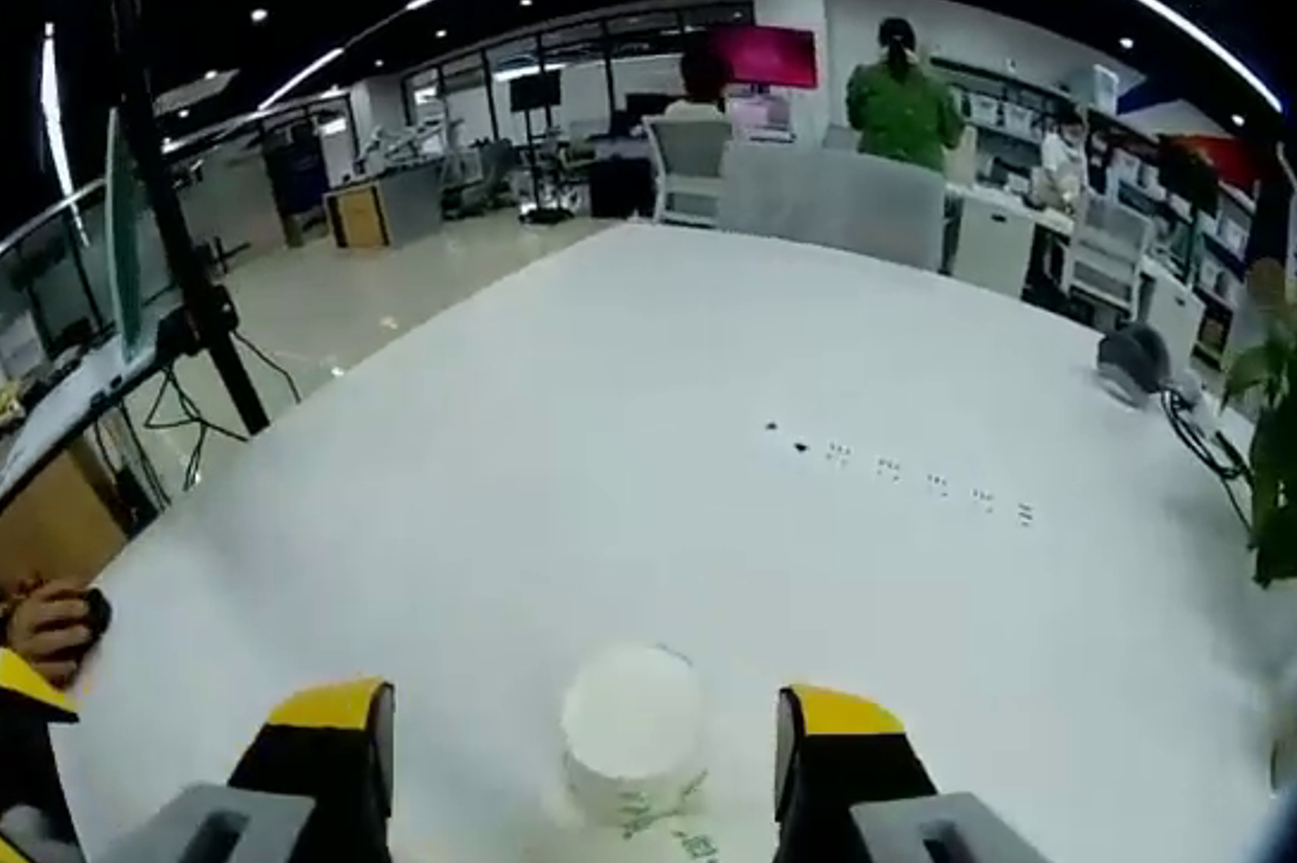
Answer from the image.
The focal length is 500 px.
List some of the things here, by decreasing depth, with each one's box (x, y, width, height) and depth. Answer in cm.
- pink monitor screen: [713, 26, 105, 62], 191.5 cm
- white office chair: [646, 117, 86, 109], 178.5 cm
- white office chair: [718, 143, 226, 129], 75.6 cm

